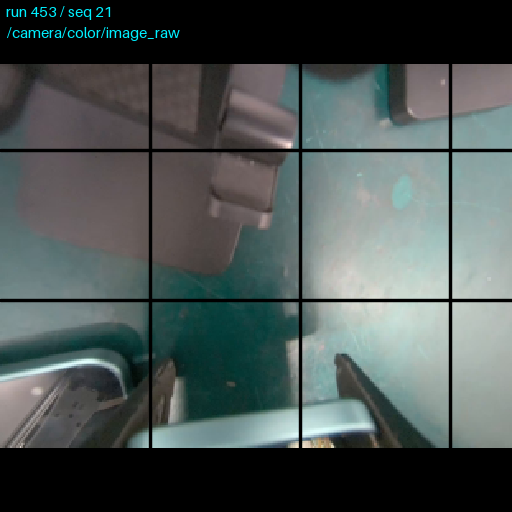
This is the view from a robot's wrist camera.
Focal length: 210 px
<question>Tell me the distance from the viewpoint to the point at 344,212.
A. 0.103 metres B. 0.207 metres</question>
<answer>A</answer>
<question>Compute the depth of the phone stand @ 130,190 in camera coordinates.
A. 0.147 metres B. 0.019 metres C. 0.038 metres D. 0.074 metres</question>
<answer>D</answer>
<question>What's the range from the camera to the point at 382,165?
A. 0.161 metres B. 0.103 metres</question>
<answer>B</answer>
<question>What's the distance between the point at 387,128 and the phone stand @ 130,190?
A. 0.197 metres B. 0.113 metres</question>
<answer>B</answer>
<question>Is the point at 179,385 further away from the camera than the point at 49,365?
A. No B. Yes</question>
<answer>B</answer>
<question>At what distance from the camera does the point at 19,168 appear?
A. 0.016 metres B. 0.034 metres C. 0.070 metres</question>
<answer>C</answer>
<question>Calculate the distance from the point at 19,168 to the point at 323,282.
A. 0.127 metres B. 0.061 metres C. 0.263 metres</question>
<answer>A</answer>
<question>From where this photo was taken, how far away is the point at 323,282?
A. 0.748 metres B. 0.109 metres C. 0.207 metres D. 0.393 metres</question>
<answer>B</answer>
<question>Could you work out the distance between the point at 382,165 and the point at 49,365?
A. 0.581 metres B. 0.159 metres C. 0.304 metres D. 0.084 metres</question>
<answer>B</answer>
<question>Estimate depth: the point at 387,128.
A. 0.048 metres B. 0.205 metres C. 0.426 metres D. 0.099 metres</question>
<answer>D</answer>
